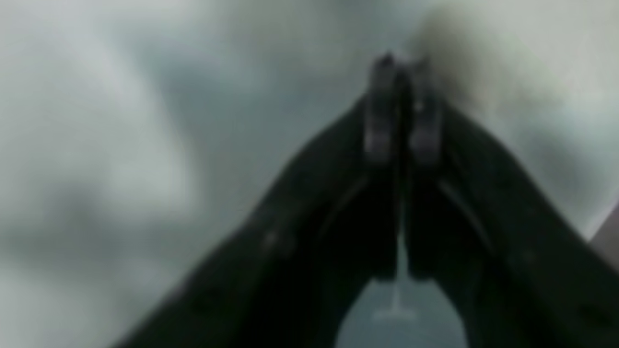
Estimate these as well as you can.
1. Is the surface at x=24, y=347 nearer to the camera than the surface at x=231, y=180, or the other way round?
A. the surface at x=24, y=347
B. the surface at x=231, y=180
B
2. Report the depth value at the surface at x=526, y=5.
A. 17.3 centimetres
B. 11.7 centimetres
B
3. i need the depth for the surface at x=610, y=53
A. 26.5 centimetres
B. 12.2 centimetres
B
4. How far does the camera sit from the surface at x=574, y=95?
A. 17.9 centimetres
B. 12.8 centimetres
B
